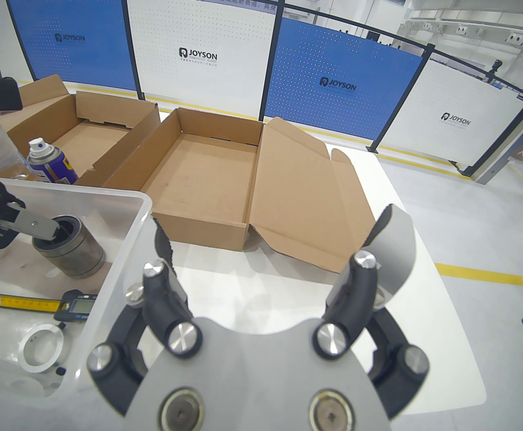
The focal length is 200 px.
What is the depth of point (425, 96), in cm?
194.5
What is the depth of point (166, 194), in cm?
35.9
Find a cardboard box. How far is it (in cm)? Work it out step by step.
Location: (215, 175)
Endpoints: (126, 160), (369, 206)
Size in pixels = sqrt((369 - 126)^2 + (206 - 160)^2) = 247 px
Actual size: about 48.3 cm
Depth = focal length * actual size / size in pixels = 200 * 48.3 / 247 = 39.1 cm
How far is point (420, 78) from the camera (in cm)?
183.9
